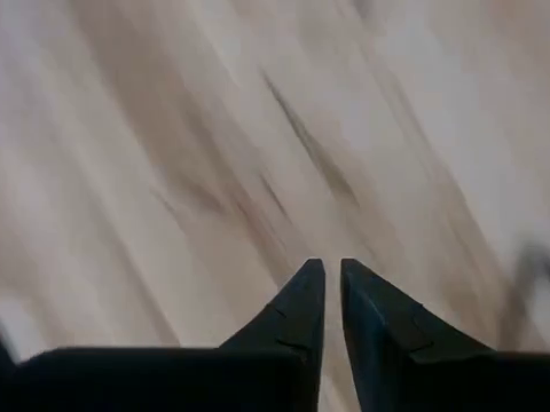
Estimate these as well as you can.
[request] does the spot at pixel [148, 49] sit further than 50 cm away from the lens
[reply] no
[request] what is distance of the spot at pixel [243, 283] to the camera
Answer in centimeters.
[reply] 26.0
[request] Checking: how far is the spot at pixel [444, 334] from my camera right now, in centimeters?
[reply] 6.0
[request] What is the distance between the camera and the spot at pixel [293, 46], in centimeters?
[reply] 23.8
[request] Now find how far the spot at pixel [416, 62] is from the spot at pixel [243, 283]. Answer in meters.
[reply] 0.183
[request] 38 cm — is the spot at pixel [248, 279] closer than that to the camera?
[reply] yes
